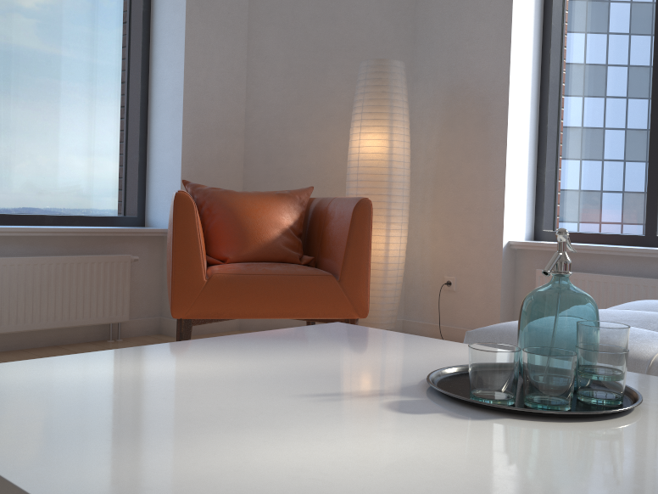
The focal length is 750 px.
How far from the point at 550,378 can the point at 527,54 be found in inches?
135

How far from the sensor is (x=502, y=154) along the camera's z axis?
4079 millimetres

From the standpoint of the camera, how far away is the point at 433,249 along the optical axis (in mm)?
4392

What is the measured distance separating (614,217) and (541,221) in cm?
39

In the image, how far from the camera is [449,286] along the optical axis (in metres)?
4.32

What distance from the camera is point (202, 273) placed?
314cm

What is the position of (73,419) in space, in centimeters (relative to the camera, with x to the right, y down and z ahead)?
(-33, 22, 97)

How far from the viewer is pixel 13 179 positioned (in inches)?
155

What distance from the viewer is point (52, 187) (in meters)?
4.09

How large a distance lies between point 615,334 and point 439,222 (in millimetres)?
3253

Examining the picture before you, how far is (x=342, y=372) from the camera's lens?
1317 mm

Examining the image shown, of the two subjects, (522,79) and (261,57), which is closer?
(522,79)

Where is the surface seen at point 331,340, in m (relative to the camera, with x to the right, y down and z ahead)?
(0.01, 0.20, 1.63)

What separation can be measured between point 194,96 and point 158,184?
0.54 m

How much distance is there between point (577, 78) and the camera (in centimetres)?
427

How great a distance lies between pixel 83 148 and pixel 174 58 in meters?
0.72

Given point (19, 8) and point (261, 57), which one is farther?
point (261, 57)

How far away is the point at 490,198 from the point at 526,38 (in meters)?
0.91

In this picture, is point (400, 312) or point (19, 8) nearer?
point (19, 8)

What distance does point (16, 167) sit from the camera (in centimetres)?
393

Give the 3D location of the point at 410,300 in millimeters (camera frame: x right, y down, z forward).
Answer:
(488, 321, 4509)
